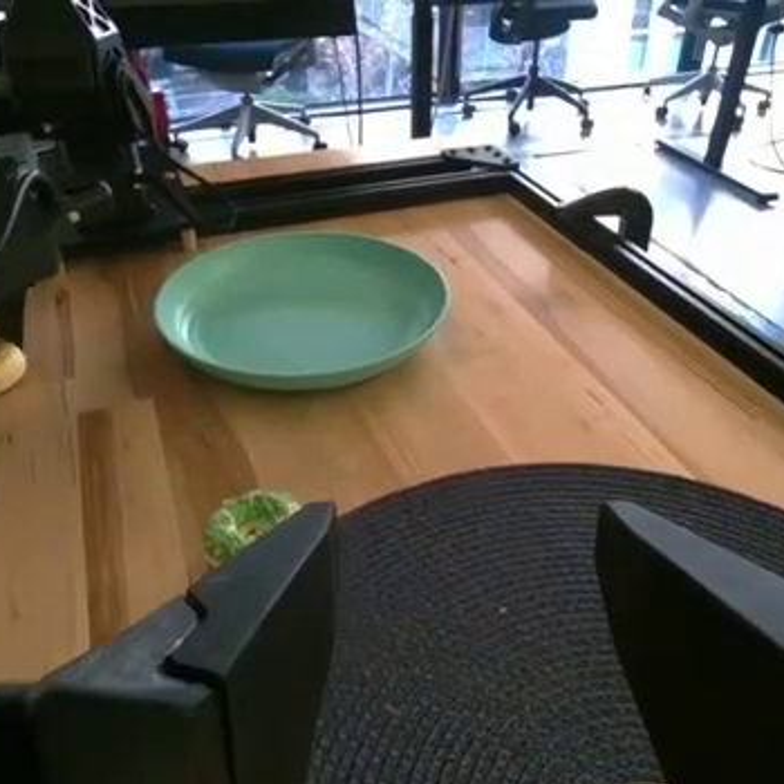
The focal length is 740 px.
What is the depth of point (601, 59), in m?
3.674
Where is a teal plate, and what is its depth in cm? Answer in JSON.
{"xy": [296, 310], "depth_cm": 53.1}
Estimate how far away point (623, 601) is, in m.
0.097
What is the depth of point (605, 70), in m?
3.709
